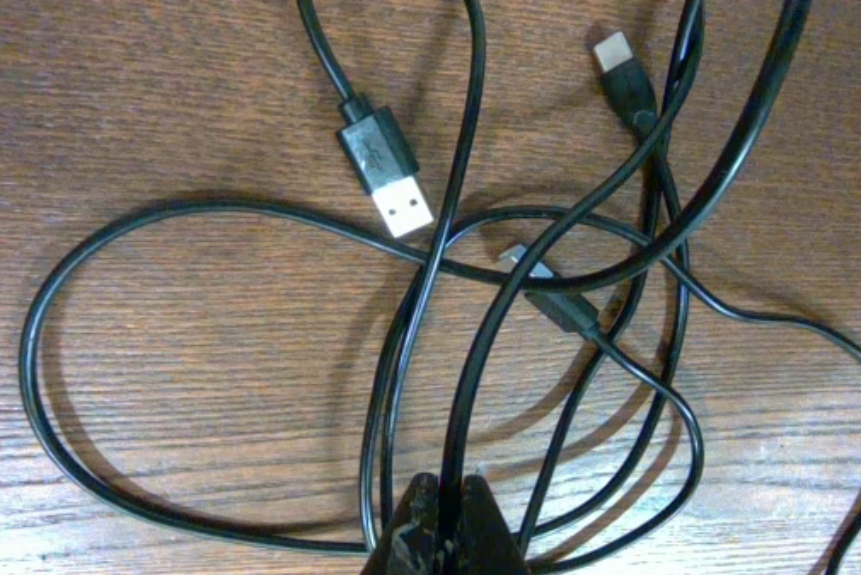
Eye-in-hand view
The estimate for the length of the USB plug @ (370, 137) is 0.035 m.
From the lens, the USB plug @ (370, 137) is about 0.135 m away.
A gripper closing on the USB plug @ (370, 137) needs an opening of about 0.014 m.
